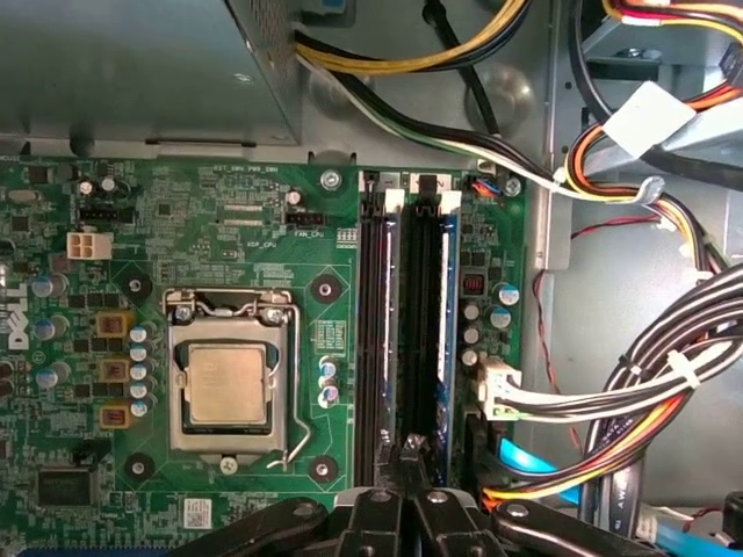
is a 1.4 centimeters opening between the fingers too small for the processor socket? yes
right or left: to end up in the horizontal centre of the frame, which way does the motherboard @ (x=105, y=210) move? right
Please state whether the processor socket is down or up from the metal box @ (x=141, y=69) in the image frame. down
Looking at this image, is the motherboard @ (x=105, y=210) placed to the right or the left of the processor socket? left
